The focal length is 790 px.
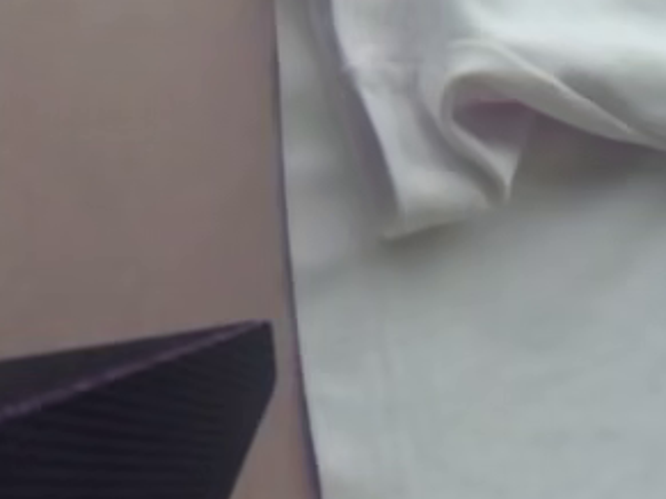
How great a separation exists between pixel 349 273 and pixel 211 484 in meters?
0.123

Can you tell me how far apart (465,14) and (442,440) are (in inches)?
4.65

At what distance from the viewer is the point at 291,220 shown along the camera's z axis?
214 millimetres

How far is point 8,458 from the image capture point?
0.061 metres

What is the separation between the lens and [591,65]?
0.207 metres

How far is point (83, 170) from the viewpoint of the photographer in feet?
0.659

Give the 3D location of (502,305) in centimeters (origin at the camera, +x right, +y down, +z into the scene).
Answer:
(4.9, 1.7, 22.8)

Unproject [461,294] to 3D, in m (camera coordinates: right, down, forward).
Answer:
(0.036, 0.013, 0.225)

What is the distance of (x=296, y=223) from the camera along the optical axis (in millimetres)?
215

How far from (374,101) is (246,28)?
0.045 metres

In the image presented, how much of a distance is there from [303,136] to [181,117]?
0.034 metres

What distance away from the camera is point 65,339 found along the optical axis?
19.6 centimetres

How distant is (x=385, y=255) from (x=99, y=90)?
0.091m

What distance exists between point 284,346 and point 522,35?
105mm

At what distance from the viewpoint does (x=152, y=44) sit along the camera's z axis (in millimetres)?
209

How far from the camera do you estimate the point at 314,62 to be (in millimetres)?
220

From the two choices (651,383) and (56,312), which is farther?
(651,383)

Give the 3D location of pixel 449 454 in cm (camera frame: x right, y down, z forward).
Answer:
(3.1, 5.9, 21.9)

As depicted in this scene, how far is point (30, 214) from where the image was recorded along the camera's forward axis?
196mm
